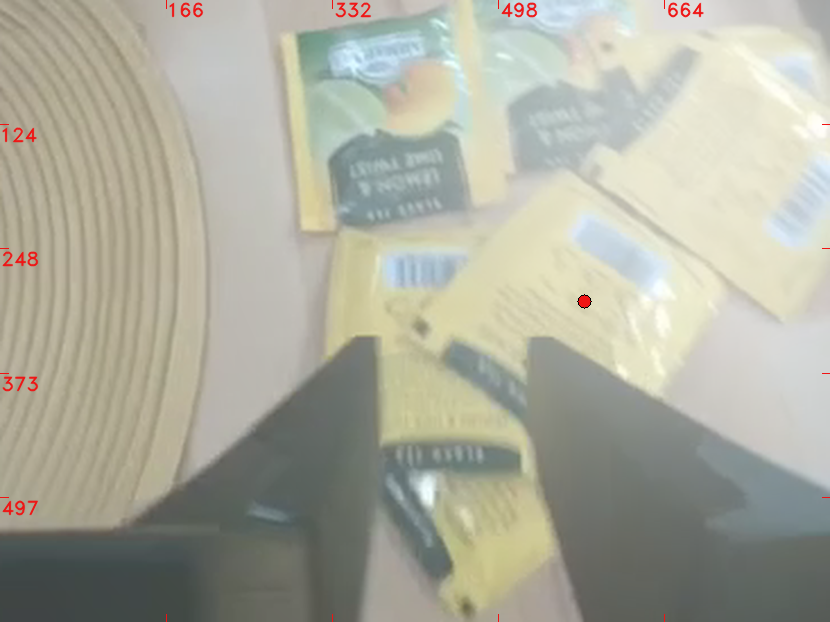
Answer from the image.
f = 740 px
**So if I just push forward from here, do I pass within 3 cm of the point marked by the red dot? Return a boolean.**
false

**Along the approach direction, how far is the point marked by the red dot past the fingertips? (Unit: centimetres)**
9.5

